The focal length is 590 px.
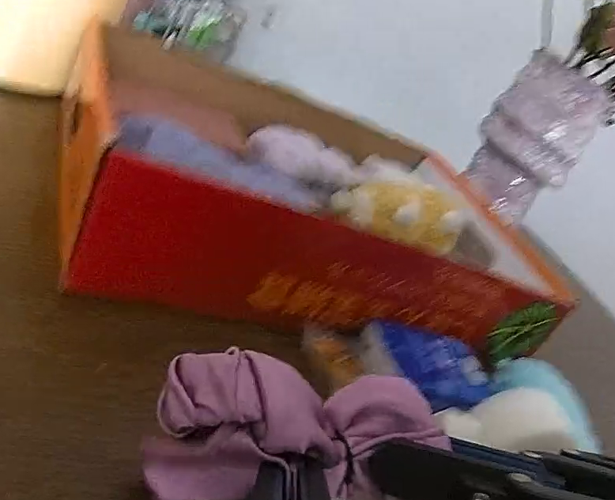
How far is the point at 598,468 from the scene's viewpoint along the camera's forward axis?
18.4cm

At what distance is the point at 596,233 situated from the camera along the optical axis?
838 millimetres

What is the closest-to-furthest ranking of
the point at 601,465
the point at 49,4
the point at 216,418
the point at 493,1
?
the point at 216,418 < the point at 601,465 < the point at 49,4 < the point at 493,1

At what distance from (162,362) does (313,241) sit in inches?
3.41

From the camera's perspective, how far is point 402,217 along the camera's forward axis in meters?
0.42

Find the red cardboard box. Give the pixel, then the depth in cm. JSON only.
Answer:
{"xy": [297, 270], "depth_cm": 27.7}

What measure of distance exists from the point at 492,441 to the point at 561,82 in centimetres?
55.8

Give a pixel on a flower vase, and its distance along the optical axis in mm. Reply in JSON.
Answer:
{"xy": [542, 136], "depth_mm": 681}

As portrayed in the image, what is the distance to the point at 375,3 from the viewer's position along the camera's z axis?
1.46 metres

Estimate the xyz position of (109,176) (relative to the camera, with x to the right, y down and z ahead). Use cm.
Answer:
(-7.5, -3.0, 21.7)

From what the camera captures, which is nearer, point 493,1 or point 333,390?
point 333,390

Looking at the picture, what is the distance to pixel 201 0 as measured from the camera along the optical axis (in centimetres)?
202.7

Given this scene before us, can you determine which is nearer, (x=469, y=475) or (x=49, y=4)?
(x=469, y=475)

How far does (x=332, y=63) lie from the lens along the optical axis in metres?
1.55

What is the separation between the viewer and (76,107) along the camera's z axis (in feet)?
1.02

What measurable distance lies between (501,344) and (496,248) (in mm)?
103

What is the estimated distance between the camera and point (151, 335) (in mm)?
247

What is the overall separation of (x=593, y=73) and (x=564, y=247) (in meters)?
0.32

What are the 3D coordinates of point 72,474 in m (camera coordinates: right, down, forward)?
(-0.076, 0.070, 0.170)
